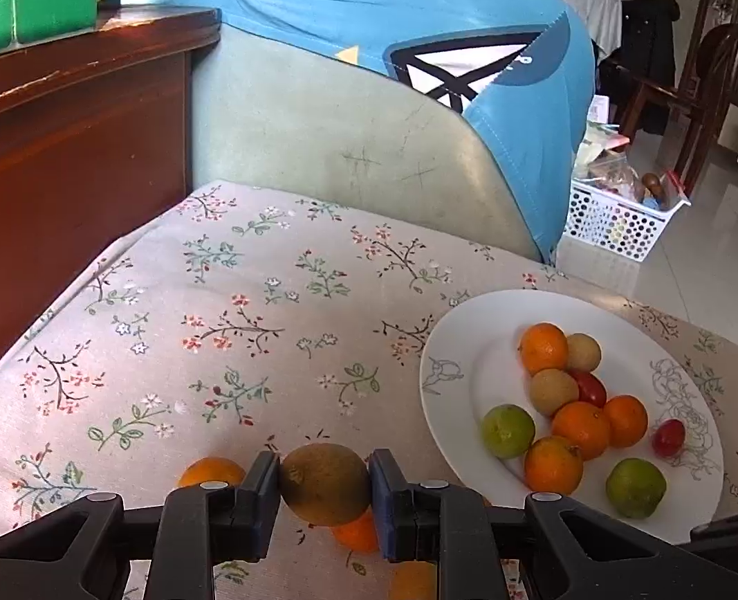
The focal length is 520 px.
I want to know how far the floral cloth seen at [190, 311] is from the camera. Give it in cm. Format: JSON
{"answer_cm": 31}
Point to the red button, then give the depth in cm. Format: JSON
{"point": null, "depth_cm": null}
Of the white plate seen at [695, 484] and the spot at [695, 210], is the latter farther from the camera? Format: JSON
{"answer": true}
